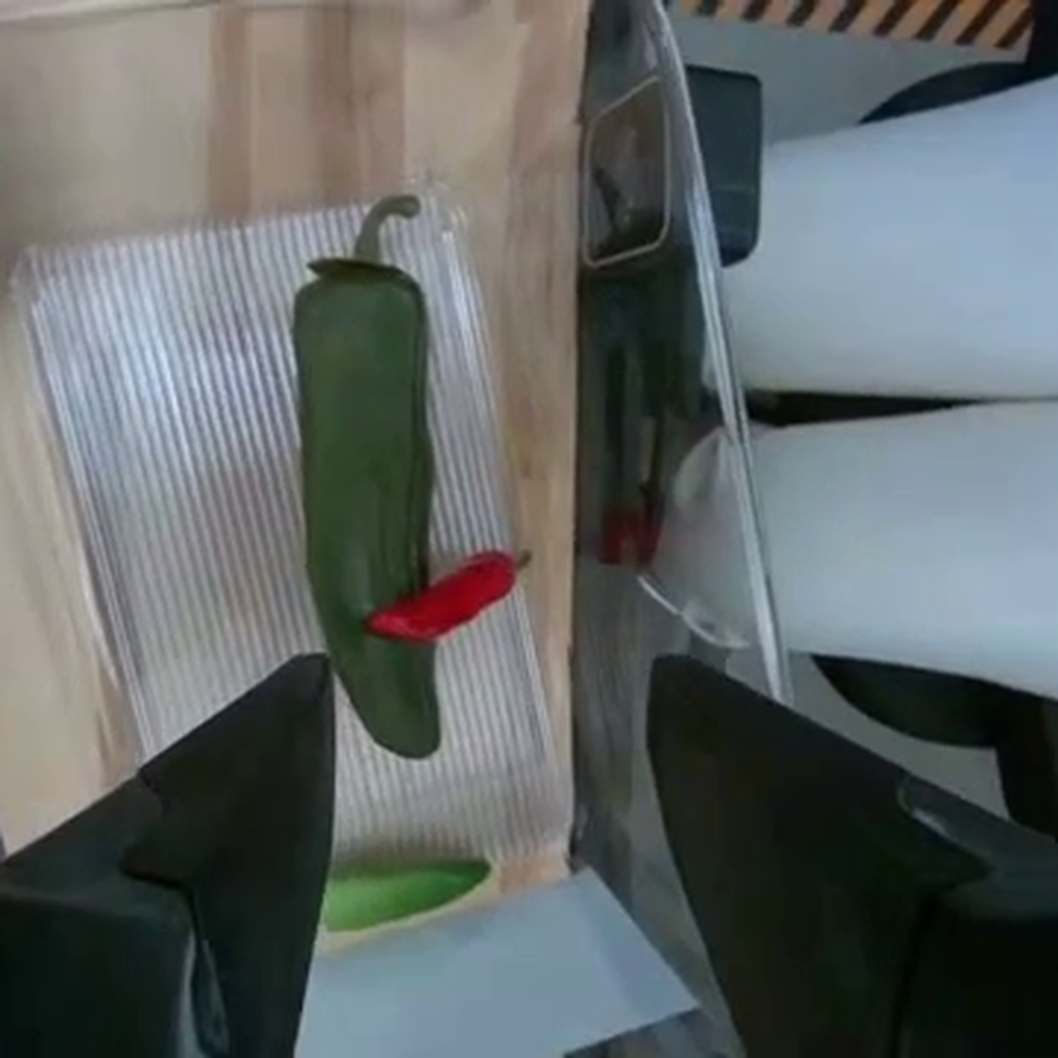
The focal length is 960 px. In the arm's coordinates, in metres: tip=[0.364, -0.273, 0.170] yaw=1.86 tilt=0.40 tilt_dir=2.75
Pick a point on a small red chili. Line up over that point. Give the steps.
Small red chili: at (442, 598)
Where the gripper would land: (305, 594)
Error right in the image ~ 0.035 m
Error up in the image ~ -0.002 m
Image right, in the arm's axes = (cos(yaw), sin(yaw)) = (cos(1.86), sin(1.86)) = (-0.285, 0.958)
Image up, in the arm's axes = (-sin(yaw), cos(yaw)) = (-0.958, -0.285)
Move = error right * image right + error up * image up = 0.035 * (-0.285, 0.958) + (-0.002) * (-0.958, -0.285) = (-0.008, 0.034) m
Goal = tip + move = (0.364, -0.273) + (-0.008, 0.034) = (0.356, -0.239) m
Distance to move = sqrt((-0.008)**2 + 0.034**2) = 0.035 m
Lined up to begin with (within 0.02 m)? 0.035 >= 0.02, so no
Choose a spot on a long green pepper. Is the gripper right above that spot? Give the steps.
Long green pepper: at (360, 504)
Where the gripper would land: (305, 594)
Error right in the image ~ 0.013 m
Error up in the image ~ 0.022 m
Image right, in the arm's axes = (cos(yaw), sin(yaw)) = (cos(1.86), sin(1.86)) = (-0.285, 0.958)
Image up, in the arm's axes = (-sin(yaw), cos(yaw)) = (-0.958, -0.285)
Move = error right * image right + error up * image up = 0.013 * (-0.285, 0.958) + 0.022 * (-0.958, -0.285) = (-0.025, 0.006) m
Goal = tip + move = (0.364, -0.273) + (-0.025, 0.006) = (0.339, -0.267) m
Distance to move = sqrt((-0.025)**2 + 0.006**2) = 0.026 m
Lined up (within 0.02 m)? 0.026 >= 0.02, so no
